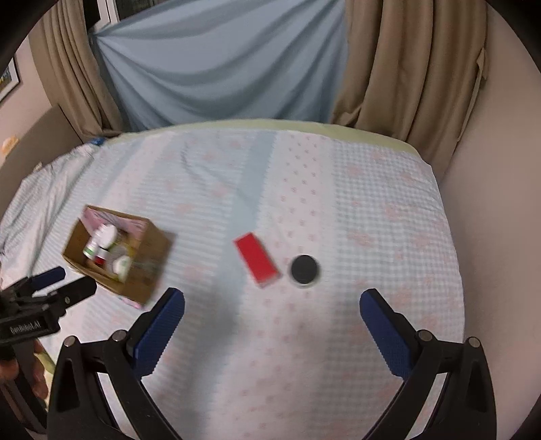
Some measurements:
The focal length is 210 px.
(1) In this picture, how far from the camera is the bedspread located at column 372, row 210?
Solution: Approx. 44.5 cm.
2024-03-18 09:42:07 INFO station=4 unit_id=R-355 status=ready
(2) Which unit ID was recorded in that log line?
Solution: R-355
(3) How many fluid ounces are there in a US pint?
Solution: There are 16 US fluid ounces in a US pint.
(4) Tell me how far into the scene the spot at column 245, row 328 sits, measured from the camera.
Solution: Approx. 34.5 cm.
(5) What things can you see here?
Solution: Bedspread, open box with items, red object, round object, curtains, gripper.
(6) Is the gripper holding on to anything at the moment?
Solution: No, it's holding nothing.
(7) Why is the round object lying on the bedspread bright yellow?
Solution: It's black, not yellow.
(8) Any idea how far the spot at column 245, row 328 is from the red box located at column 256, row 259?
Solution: Approx. 13.0 cm.
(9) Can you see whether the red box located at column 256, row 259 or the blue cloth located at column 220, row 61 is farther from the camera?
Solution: The blue cloth.
